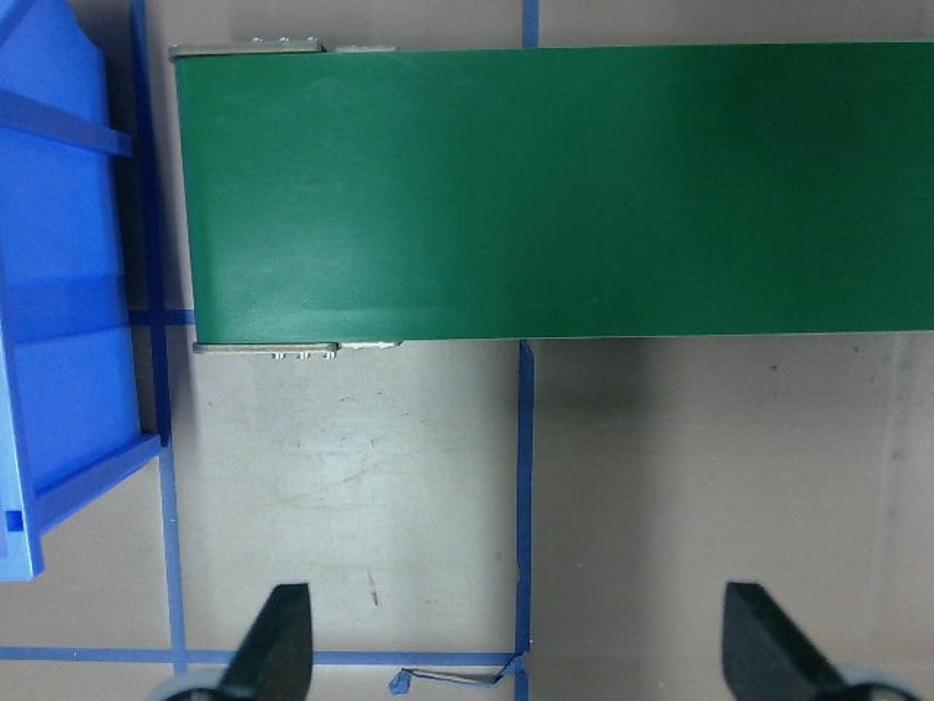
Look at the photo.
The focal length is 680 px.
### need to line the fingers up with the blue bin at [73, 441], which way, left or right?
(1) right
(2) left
2

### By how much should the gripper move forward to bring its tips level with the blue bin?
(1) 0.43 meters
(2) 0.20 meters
2

